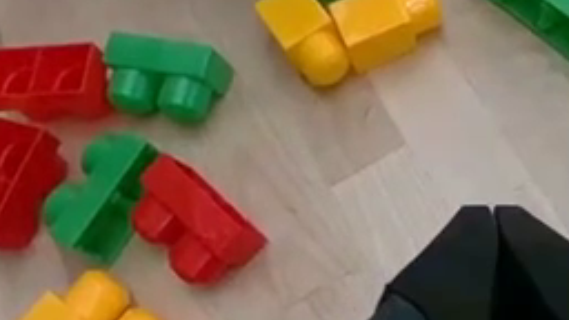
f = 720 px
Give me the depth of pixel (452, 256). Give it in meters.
0.082 m
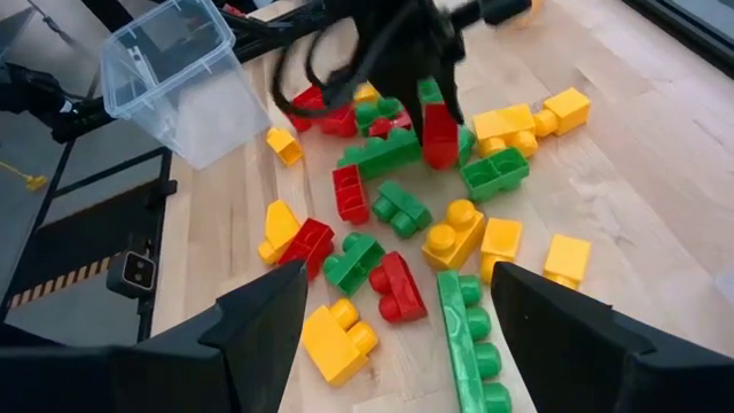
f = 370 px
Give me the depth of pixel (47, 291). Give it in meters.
1.829 m
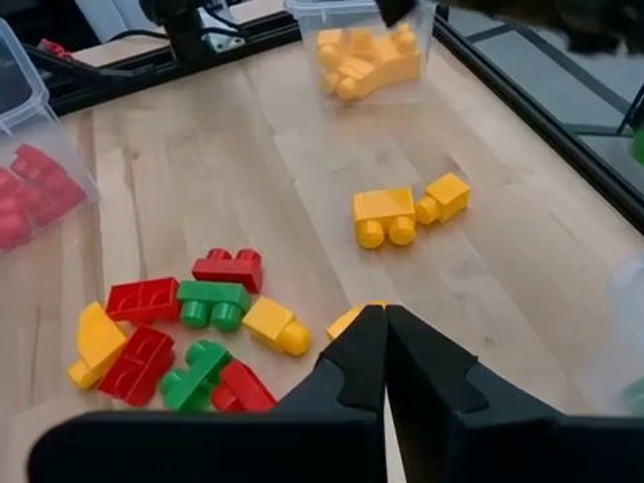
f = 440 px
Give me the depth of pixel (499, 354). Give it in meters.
0.371 m
